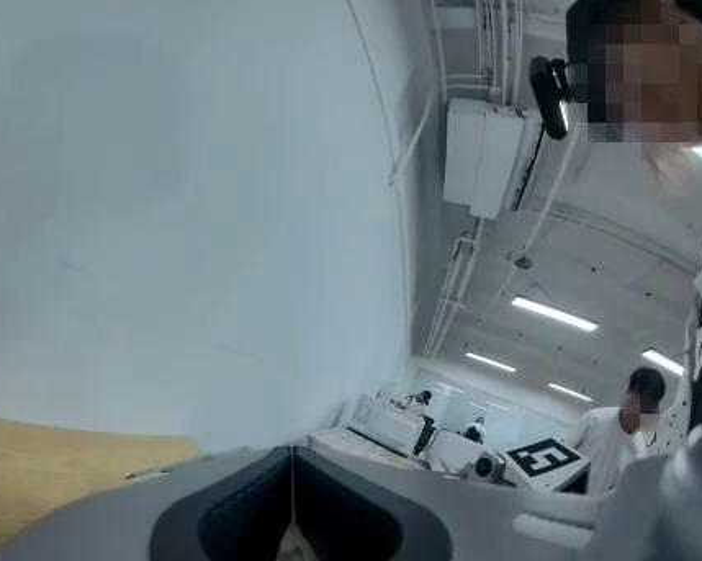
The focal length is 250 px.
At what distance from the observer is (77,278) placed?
0.687ft

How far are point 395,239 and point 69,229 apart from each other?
1626mm

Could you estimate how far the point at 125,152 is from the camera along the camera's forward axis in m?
0.249

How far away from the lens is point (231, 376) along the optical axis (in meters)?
0.534

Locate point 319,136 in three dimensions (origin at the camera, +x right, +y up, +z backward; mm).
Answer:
(-73, 418, -683)

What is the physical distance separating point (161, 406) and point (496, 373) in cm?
655.4

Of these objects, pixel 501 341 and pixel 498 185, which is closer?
pixel 498 185

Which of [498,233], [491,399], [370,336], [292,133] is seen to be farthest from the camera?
[491,399]

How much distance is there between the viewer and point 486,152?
170.0 cm

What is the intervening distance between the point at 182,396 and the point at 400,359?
3.556m

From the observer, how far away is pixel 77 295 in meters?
0.210

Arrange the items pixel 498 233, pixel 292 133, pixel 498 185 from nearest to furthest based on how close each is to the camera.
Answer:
pixel 292 133 → pixel 498 185 → pixel 498 233

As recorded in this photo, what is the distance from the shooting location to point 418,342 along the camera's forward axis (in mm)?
5214

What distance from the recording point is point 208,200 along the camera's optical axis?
40.0 centimetres

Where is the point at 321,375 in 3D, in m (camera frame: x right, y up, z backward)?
(-0.125, -0.437, -1.080)

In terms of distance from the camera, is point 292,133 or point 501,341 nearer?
point 292,133

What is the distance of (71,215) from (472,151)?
2157 mm

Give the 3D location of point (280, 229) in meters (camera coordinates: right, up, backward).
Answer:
(-0.172, 0.132, -0.609)

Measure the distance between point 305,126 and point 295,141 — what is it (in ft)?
0.210

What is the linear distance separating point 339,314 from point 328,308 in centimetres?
13.4

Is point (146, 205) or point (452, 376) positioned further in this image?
point (452, 376)

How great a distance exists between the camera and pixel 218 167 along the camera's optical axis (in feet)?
1.333

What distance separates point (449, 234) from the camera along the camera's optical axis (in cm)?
302.3
